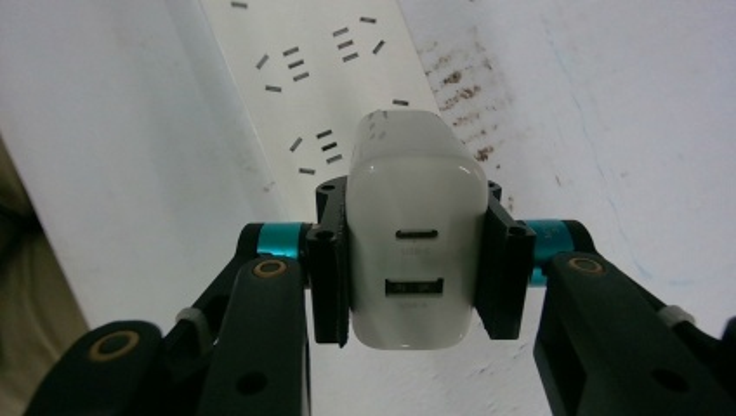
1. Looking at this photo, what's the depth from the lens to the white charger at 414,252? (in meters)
0.090
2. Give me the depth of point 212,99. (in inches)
8.1
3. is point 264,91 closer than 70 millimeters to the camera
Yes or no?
no
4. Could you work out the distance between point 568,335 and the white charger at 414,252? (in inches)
1.4
